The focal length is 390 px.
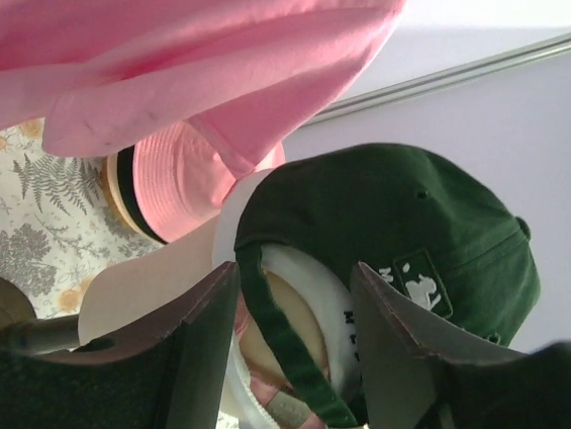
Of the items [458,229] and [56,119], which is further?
[56,119]

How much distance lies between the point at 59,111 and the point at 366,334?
232mm

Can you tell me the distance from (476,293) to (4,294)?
460 mm

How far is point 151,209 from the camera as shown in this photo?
23.02 inches

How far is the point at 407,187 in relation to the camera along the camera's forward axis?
0.639ft

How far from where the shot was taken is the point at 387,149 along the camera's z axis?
0.694 ft

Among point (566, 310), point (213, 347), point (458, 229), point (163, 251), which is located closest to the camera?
point (213, 347)

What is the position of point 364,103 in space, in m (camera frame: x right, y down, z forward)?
(0.186, -0.260, 0.913)

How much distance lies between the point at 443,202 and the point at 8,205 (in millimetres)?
494

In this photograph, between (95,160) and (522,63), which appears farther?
(522,63)

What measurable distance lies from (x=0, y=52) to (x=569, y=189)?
0.937 metres

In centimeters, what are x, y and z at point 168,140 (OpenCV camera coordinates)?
(-16.7, -10.6, 56.5)

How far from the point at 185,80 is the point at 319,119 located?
724 millimetres

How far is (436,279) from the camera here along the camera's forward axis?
0.587 feet

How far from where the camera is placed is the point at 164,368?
0.067m

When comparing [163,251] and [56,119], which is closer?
[56,119]

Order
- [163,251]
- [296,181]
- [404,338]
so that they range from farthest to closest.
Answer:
[163,251]
[296,181]
[404,338]

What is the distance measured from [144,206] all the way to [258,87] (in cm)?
37.0

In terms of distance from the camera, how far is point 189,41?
257mm

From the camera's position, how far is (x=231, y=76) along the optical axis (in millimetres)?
252

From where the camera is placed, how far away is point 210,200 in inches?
22.40

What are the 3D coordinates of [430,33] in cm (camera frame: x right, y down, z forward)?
(28.6, -35.7, 75.8)

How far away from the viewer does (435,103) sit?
88.3 cm
